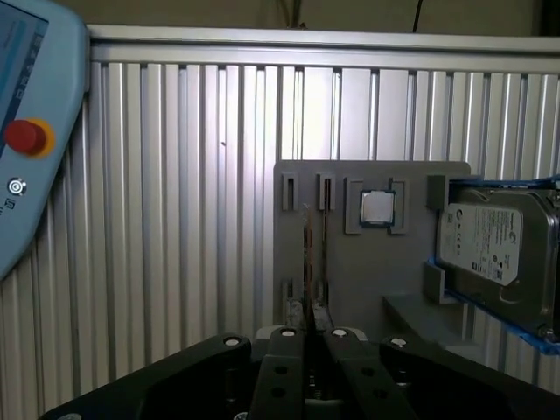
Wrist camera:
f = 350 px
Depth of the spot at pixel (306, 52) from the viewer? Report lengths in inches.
About 14 inches

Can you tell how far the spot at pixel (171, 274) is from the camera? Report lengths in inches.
About 14 inches

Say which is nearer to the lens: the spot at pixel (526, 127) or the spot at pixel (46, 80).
The spot at pixel (46, 80)

